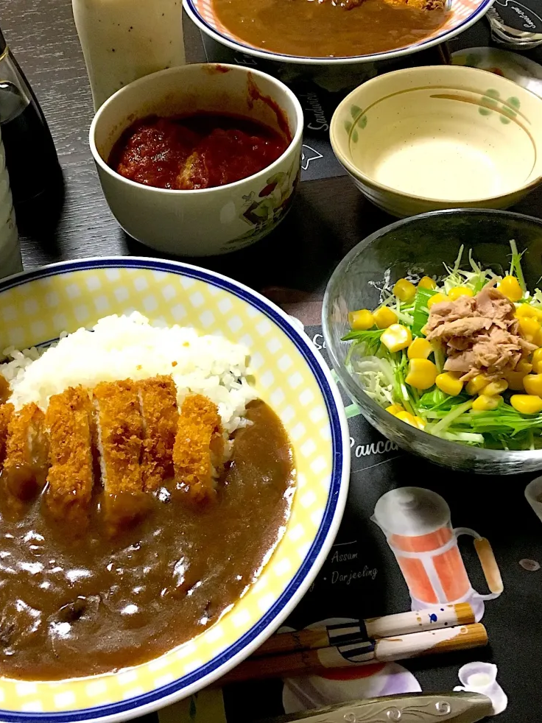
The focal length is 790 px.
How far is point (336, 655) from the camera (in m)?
0.343
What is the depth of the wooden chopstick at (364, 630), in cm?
35.0
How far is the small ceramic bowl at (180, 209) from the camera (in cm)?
46.3
